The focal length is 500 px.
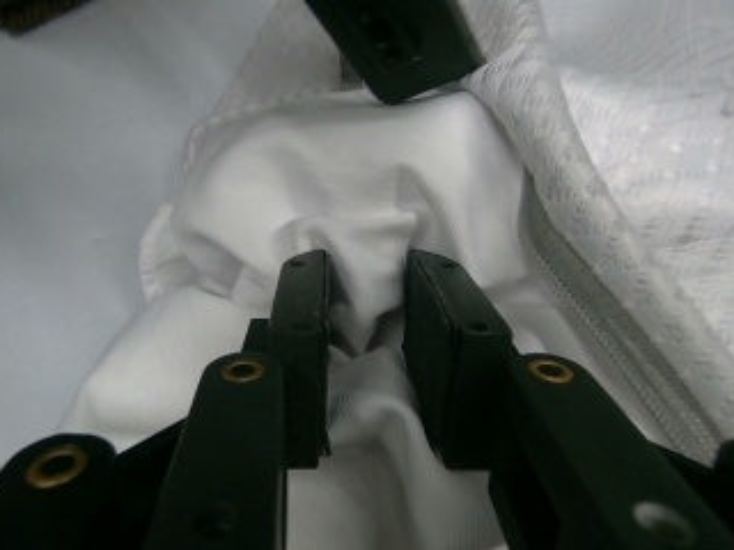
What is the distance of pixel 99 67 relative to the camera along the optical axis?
193mm

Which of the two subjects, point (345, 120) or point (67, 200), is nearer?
point (345, 120)

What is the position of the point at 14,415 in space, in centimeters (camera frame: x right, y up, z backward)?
(-10.9, -4.4, -14.5)

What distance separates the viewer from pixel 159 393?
12.0cm

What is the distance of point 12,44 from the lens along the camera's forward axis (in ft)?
0.629

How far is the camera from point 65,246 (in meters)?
0.165

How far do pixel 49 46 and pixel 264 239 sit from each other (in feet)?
0.521

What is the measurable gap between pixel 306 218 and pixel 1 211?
12.8 cm

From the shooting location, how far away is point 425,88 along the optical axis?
0.118 meters

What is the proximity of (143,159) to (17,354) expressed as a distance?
8.1 centimetres

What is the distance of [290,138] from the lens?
0.382ft

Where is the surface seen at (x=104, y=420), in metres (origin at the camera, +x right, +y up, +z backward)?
(-0.066, -0.037, -0.119)

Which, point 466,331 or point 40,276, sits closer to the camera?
point 466,331

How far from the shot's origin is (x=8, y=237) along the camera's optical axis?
0.163 meters

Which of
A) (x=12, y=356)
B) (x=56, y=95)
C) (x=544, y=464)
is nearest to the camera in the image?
(x=544, y=464)

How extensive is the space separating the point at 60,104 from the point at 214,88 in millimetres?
60

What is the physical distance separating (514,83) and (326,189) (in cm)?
4.8

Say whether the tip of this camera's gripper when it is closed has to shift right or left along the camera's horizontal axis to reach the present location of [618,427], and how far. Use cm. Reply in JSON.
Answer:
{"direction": "right", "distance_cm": 3.0}

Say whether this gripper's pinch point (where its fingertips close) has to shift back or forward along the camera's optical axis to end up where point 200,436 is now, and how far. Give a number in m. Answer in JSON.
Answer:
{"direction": "back", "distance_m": 0.057}

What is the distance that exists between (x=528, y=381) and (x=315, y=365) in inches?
1.16

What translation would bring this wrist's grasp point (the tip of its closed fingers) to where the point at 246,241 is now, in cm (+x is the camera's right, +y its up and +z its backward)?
(-2.7, 1.4, -0.2)

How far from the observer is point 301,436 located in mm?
71

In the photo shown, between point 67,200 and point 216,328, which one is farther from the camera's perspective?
point 67,200

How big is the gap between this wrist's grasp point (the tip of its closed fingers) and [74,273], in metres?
0.111

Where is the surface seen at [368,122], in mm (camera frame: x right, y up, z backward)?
(0, 35, -115)

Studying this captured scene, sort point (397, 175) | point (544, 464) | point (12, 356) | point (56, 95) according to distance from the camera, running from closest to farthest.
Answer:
1. point (544, 464)
2. point (397, 175)
3. point (12, 356)
4. point (56, 95)

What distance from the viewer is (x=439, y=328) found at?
0.081 m
